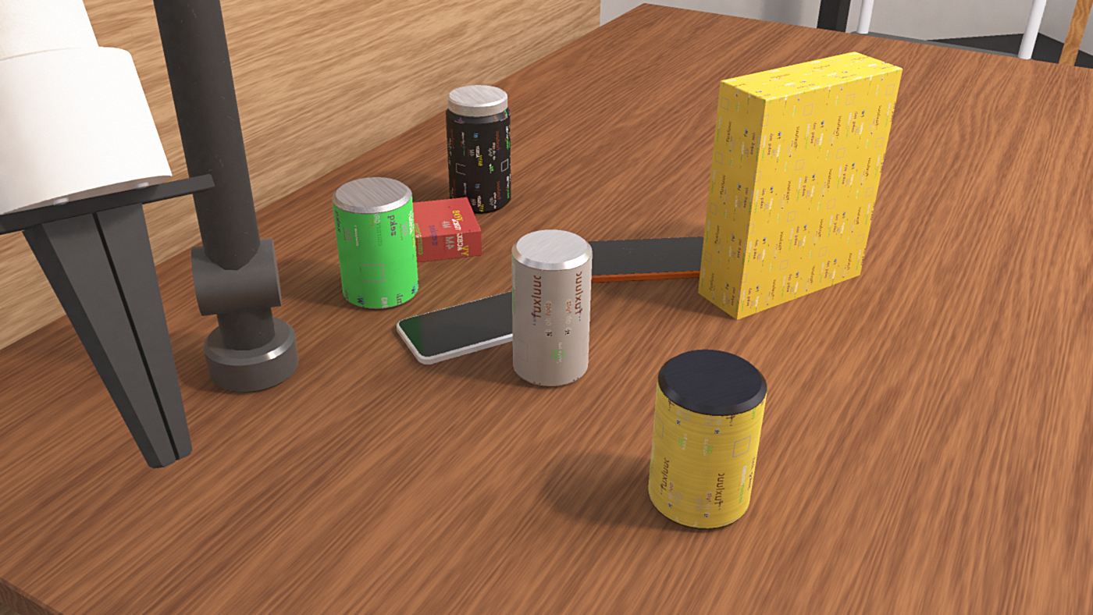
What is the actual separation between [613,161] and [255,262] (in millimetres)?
586

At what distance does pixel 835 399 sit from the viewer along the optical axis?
0.821 m

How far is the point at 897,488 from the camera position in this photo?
28.63 inches

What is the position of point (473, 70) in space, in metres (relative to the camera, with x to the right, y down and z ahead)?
(-0.122, -0.397, 1.625)

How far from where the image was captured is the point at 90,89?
0.333m

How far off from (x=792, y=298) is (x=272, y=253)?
0.496 metres

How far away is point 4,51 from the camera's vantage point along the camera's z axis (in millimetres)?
328

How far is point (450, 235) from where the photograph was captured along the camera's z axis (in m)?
1.008

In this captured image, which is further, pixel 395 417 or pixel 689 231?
pixel 689 231

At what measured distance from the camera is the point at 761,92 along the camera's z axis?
826mm

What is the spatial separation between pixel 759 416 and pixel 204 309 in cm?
44.3

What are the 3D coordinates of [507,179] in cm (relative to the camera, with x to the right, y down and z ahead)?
(-4.5, -14.6, 110.8)

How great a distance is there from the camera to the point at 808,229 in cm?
91.9

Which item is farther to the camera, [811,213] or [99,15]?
[99,15]

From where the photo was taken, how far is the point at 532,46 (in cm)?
177.6

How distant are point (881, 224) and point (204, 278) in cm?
73.4

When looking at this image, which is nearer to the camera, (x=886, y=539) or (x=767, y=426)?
(x=886, y=539)

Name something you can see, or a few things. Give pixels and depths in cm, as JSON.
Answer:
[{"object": "can", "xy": [551, 307], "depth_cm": 78.5}, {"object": "phone", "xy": [646, 259], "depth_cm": 100.9}]
